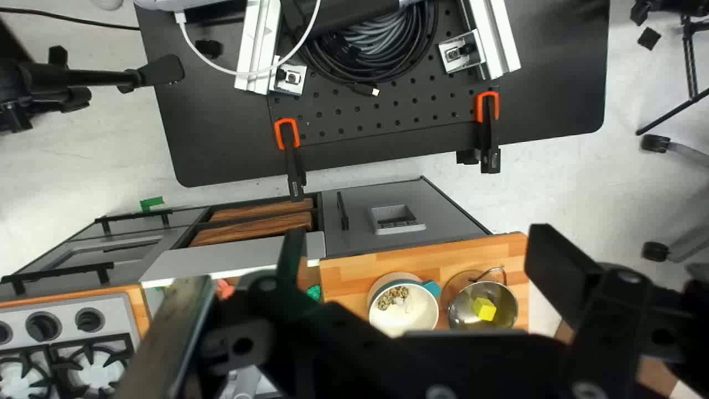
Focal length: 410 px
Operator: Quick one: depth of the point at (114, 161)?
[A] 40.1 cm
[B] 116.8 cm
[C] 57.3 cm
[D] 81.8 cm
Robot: B
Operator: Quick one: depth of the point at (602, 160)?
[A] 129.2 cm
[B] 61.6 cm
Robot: A
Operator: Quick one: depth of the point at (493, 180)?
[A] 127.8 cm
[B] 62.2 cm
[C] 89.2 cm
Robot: A
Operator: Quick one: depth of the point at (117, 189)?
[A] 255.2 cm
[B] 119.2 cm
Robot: B
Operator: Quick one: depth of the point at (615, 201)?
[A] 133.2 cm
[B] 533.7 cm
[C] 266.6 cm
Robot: A
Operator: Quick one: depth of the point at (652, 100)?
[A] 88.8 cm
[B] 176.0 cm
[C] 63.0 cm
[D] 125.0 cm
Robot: D
